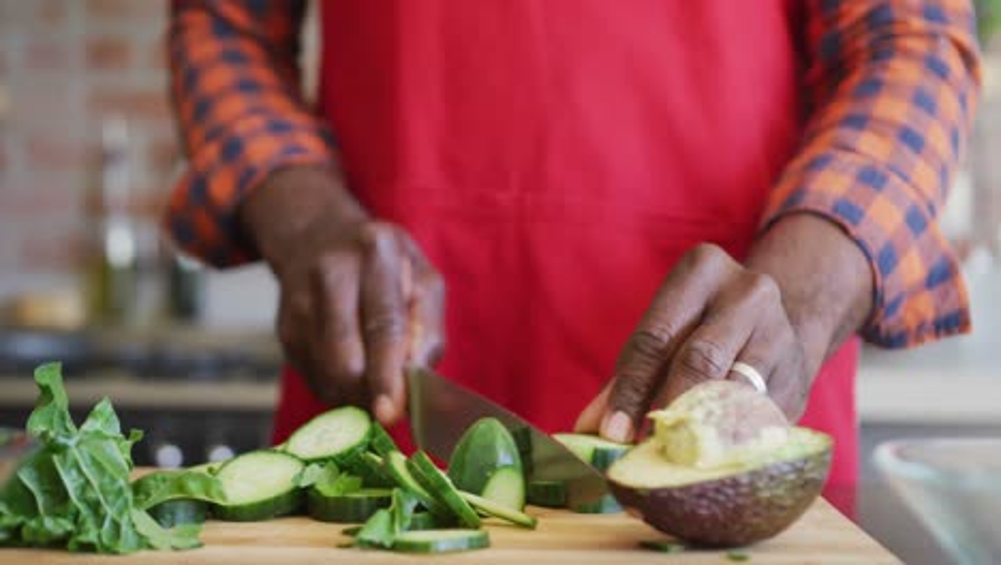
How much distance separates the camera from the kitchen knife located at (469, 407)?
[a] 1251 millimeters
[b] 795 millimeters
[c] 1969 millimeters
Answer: a
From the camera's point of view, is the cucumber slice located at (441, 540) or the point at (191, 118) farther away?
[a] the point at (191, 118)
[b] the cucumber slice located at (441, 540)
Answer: a
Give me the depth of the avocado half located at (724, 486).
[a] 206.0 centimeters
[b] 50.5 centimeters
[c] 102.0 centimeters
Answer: c
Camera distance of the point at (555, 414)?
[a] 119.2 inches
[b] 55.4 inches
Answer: b
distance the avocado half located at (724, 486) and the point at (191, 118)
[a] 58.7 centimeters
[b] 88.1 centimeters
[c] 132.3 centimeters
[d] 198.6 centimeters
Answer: a
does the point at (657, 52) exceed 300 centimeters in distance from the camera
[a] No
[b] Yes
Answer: a
